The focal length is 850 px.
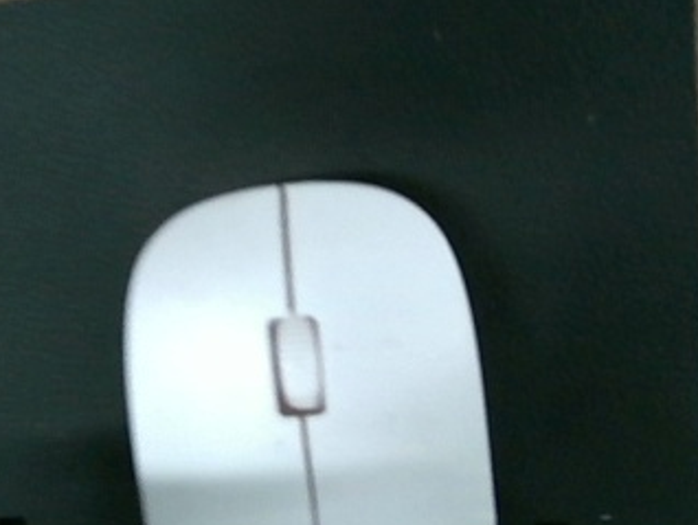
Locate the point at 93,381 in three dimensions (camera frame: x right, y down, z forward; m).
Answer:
(-0.048, 0.022, 0.160)

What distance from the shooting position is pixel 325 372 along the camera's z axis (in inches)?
5.41

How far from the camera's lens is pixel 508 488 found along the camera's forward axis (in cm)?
16.2

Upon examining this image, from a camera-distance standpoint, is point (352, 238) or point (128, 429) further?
point (128, 429)

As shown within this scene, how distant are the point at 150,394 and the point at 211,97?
0.052 m

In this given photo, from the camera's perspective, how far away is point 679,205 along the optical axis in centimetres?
14.9

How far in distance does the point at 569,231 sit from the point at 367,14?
0.052 metres

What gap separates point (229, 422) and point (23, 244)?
5.2 cm

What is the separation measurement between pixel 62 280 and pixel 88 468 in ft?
0.124

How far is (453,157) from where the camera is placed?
0.148 metres

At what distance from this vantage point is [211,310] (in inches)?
5.37

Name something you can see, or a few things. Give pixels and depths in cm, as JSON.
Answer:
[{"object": "white mouse", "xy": [314, 458], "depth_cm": 14.1}]

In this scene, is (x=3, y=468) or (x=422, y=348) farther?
(x=3, y=468)

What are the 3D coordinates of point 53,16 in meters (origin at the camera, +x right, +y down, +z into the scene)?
(-0.051, -0.043, 0.145)

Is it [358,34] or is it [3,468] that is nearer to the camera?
[358,34]

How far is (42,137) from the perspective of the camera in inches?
5.90

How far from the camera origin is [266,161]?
0.491 feet

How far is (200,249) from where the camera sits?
0.449ft
